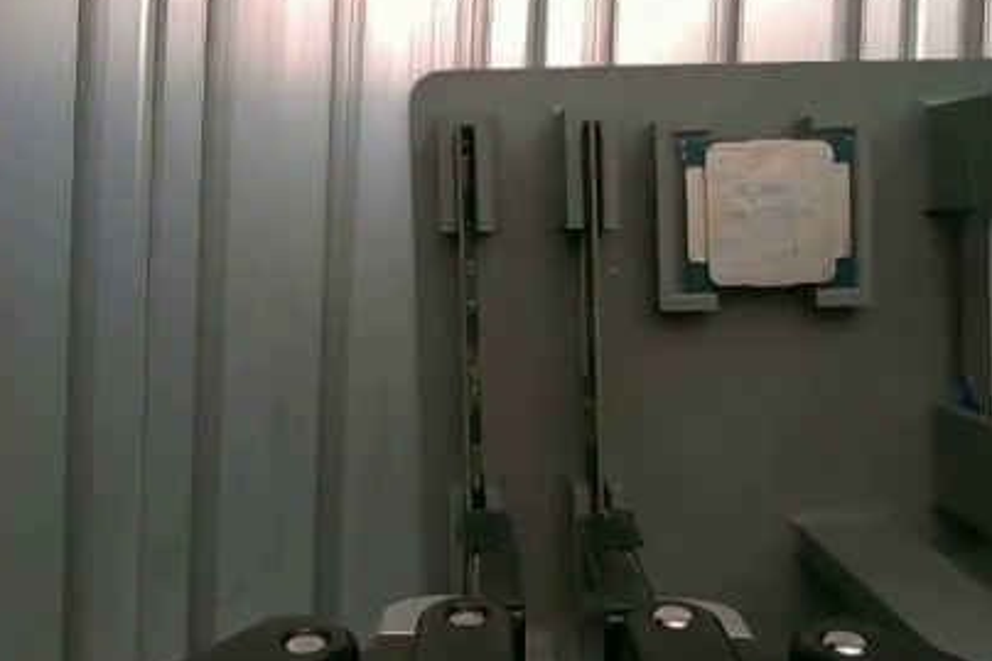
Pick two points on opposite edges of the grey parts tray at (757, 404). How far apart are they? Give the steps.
Actual span ≈ 16.7 cm
Edges: (421, 357), (956, 344)
Apparent span = √((956 - 421)² + (357 - 344)²) = 535 px
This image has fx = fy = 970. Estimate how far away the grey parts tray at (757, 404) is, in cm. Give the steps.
Depth = focal length · actual span / apparent span = 970 · 16.7 / 535 = 30.3 cm
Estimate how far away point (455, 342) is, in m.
0.299
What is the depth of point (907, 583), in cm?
25.2
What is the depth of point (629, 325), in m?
0.298
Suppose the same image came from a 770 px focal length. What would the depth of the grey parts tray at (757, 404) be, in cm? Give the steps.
Depth = focal length · actual span / apparent span = 770 · 16.7 / 535 = 24.0 cm
